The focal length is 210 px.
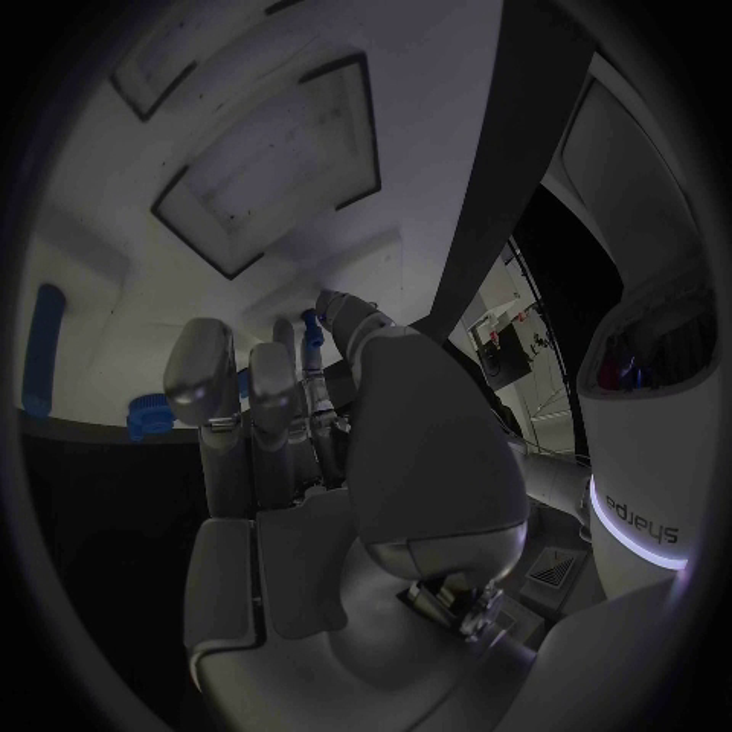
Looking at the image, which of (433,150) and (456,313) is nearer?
(433,150)

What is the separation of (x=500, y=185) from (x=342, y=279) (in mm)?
124

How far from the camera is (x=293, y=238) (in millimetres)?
88

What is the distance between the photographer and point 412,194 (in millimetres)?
90

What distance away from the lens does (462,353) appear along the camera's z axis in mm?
1312

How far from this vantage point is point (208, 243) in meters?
0.05

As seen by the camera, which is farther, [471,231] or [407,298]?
[407,298]

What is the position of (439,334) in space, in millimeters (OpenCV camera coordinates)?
(158, -49, 393)

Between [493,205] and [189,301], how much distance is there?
0.21 metres

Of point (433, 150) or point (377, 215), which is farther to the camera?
point (377, 215)

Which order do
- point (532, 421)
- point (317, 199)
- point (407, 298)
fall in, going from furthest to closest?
point (532, 421) → point (407, 298) → point (317, 199)

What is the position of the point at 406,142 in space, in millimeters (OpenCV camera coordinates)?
(19, -73, 64)

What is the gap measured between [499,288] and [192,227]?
174.3cm

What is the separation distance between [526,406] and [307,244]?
420.0 cm

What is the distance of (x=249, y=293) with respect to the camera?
10.8cm

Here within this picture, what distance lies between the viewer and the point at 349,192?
0.209 ft

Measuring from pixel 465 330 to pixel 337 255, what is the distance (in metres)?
1.50

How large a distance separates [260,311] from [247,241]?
0.214 feet

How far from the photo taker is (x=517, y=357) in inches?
52.66

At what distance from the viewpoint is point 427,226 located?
0.12 meters

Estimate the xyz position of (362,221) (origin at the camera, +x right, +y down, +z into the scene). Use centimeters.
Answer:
(0.1, -5.8, 9.5)

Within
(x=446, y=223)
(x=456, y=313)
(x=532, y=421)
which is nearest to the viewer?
(x=446, y=223)

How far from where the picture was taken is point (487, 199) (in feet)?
0.36
